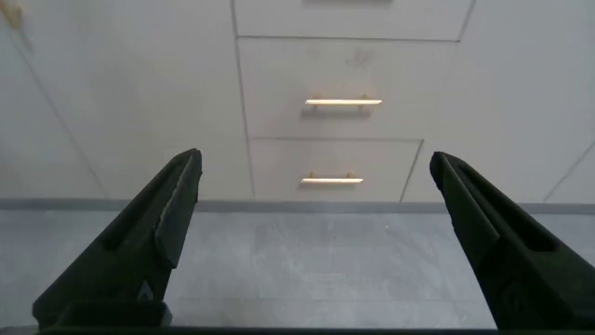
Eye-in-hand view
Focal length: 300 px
Q1. How long is the drawers at x=278, y=88?
A1. ~42.6 centimeters

Q2. How far does the drawers at x=278, y=88 lie from the point of view of this shot?
A2. ~64.4 centimeters

